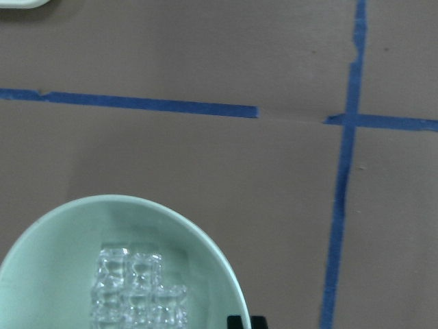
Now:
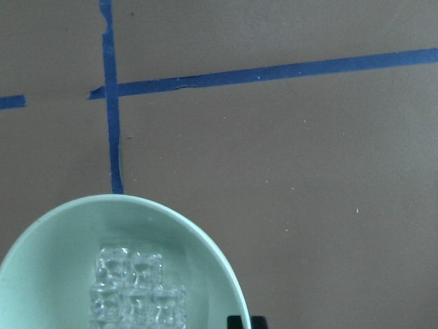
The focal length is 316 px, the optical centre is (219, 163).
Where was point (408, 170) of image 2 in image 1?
out of view
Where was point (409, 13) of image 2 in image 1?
out of view
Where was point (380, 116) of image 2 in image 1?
out of view
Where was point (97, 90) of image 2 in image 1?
[335, 116]
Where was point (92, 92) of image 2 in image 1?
[329, 117]
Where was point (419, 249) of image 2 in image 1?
out of view
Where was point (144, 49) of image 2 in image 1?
[392, 86]
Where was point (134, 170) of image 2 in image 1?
[360, 201]
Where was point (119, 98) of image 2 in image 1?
[357, 128]
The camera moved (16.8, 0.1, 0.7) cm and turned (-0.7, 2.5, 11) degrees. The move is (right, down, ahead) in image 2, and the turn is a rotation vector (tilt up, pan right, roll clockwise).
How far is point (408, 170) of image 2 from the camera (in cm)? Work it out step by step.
In image 1: out of view, so can't triangulate
Depth by eye ≈ 22.5 cm
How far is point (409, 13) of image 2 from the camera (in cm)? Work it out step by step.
In image 1: out of view, so can't triangulate
Depth by eye ≈ 22.6 cm
